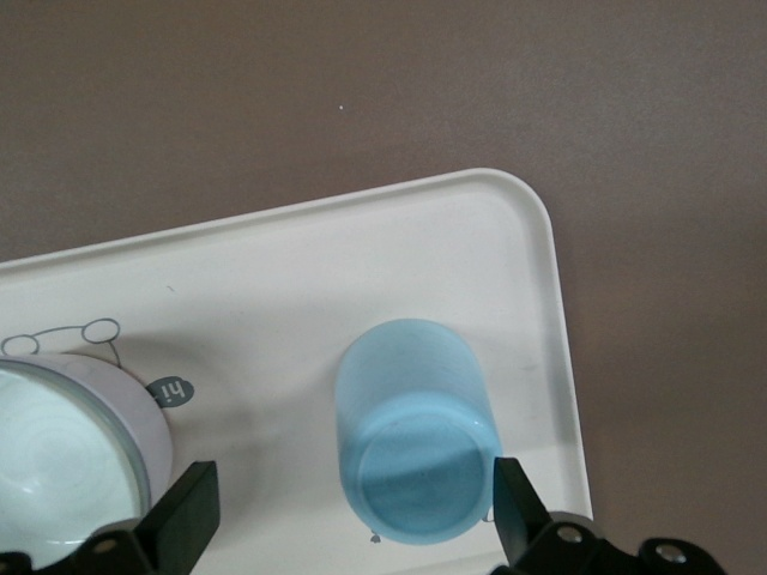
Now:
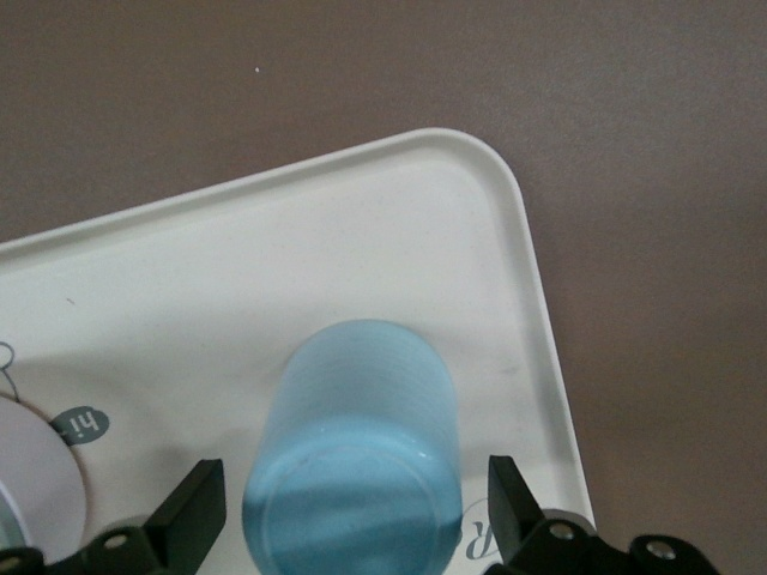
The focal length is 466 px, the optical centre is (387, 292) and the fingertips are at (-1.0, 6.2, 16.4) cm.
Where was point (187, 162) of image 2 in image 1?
[275, 181]
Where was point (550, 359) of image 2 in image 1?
[564, 361]
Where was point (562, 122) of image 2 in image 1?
[587, 167]
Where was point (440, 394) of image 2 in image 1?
[479, 382]
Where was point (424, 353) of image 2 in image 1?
[464, 349]
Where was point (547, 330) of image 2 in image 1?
[563, 336]
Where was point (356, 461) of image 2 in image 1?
[432, 426]
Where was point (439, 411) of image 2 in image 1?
[481, 394]
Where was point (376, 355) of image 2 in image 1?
[431, 348]
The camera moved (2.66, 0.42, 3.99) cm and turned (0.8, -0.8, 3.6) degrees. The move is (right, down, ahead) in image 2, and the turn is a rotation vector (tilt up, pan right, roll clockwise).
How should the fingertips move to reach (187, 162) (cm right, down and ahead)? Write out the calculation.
Same point in image 1: (275, 181)
Lens distortion: small
Without the rotation = (275, 181) rotated by (-0.8, 0.8, -3.6) degrees = (276, 195)
Shift in x = 276 - 187 = 89 px
Pixels from centre = 276 - 387 = -111 px
Depth = (focal length × move right - pixels from centre × move ahead) / shift = (466 × 2.66 - (-111) × 3.99) / 89 = (1239.56 - (-442.89)) / 89 = 1682.45 / 89 = 18.9 cm
Right of the camera = (x - centre x) × depth / focal length = (187 - 387) × 18.9 / 466 = -8.1 cm
Down from the camera = (y - centre y) × depth / focal length = (162 - 292) × 18.9 / 466 = -5.3 cm
Offset = (right, down, depth) - fingertips = (-8.1, -5.3, 18.9) - (-1.0, 6.2, 16.4) = (-7.1, -11.5, 2.5) cm
Between the fingers? no
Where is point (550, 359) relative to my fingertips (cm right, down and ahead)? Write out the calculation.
Same point in image 1: (564, 361)
Lens distortion: small
Without the rotation = (564, 361) rotated by (-0.8, 0.8, -3.6) degrees = (576, 357)
Shift in x = 576 - 550 = 26 px
Pixels from centre = 576 - 387 = 189 px
Depth = (focal length × move right - pixels from centre × move ahead) / shift = (466 × 2.66 - 189 × 3.99) / 26 = (1239.56 - 754.11) / 26 = 485.45 / 26 = 18.7 cm
Right of the camera = (x - centre x) × depth / focal length = (550 - 387) × 18.7 / 466 = 6.5 cm
Down from the camera = (y - centre y) × depth / focal length = (359 - 292) × 18.7 / 466 = 2.7 cm
Offset = (right, down, depth) - fingertips = (6.5, 2.7, 18.7) - (-1.0, 6.2, 16.4) = (7.5, -3.5, 2.3) cm
Between the fingers? no
